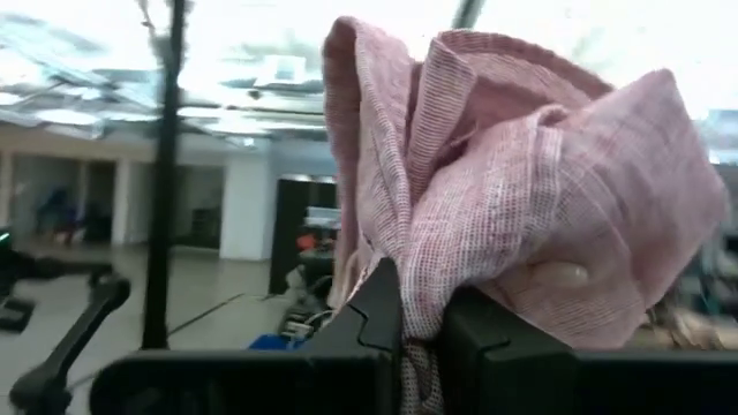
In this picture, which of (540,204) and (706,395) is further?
(540,204)

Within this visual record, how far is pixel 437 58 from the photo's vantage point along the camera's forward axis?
0.109m

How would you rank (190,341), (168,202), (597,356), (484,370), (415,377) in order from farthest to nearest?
(190,341), (168,202), (415,377), (484,370), (597,356)

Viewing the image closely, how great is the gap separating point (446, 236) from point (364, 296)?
0.024 meters

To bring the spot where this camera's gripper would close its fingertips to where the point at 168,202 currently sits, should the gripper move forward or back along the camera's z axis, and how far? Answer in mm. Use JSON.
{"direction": "forward", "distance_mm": 683}

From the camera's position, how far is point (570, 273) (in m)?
0.104

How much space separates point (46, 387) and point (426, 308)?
1.055 meters

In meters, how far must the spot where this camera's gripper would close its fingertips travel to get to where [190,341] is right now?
4.058

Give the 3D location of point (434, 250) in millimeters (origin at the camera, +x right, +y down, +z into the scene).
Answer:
(15, 9, 86)

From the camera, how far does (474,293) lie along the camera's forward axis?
80mm

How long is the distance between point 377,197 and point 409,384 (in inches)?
1.90

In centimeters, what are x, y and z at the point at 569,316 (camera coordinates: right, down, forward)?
(5.7, 3.1, 10.7)

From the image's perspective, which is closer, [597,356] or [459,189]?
[597,356]

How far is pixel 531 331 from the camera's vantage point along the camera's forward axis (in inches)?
2.48

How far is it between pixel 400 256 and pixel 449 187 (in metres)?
0.022

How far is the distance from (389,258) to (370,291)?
1.9 cm

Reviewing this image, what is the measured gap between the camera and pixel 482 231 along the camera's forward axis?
0.277ft

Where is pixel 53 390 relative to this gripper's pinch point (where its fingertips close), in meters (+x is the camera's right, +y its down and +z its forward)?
(-0.693, 0.370, 0.685)

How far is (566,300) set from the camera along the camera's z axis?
10.6 centimetres

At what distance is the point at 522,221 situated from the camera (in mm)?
85

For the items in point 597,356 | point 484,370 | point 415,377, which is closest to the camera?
point 597,356

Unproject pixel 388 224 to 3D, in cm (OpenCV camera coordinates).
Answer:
(0.5, 0.4, 9.9)

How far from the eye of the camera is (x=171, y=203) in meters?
0.795

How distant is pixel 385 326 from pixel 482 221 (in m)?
0.035

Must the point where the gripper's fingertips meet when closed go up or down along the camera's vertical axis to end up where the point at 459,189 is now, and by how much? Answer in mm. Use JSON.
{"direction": "up", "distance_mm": 24}

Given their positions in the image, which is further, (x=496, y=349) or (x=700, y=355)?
(x=496, y=349)

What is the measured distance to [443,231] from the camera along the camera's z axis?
0.087m
